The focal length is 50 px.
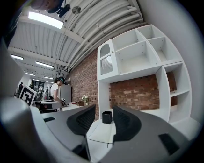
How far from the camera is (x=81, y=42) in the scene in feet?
4.08

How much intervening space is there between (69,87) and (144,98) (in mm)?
2588

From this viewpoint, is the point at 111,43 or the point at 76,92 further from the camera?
the point at 76,92

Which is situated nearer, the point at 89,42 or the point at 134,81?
the point at 134,81

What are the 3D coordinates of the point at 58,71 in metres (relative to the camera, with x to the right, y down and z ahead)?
(-3.321, -0.729, 2.821)

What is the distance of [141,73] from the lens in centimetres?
40.2

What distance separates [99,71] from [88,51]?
1.32 metres

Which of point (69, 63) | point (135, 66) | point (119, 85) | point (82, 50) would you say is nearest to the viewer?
point (135, 66)

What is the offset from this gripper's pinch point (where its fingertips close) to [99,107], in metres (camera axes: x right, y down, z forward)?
(-0.031, 0.265, 0.438)

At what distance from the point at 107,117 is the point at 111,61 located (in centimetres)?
60.4

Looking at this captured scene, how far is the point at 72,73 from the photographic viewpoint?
253.0cm

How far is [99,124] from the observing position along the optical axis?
1.285 feet

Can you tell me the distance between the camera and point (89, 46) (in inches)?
49.98

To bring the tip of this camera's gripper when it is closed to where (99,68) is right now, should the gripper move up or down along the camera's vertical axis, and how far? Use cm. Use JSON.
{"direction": "up", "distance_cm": 23.4}

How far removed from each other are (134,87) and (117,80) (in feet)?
0.89

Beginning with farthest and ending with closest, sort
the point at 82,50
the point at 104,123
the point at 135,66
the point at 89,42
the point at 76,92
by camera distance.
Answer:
the point at 76,92 > the point at 82,50 > the point at 89,42 > the point at 135,66 > the point at 104,123

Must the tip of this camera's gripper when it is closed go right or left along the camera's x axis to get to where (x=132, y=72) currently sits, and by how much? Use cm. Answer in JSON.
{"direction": "right", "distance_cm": 27.9}

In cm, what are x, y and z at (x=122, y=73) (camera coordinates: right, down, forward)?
(18.9, -7.5, 44.3)

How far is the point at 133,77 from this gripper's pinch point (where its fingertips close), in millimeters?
562

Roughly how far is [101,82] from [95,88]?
1.526ft

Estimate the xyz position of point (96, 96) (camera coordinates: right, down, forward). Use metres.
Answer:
(-0.137, 0.339, 1.016)

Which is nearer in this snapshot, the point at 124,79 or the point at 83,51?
the point at 124,79

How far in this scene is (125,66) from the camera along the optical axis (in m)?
0.66

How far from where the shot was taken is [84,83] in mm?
1416

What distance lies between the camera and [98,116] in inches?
34.71

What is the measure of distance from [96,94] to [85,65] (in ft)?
3.69

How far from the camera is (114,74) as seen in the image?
1.554 feet
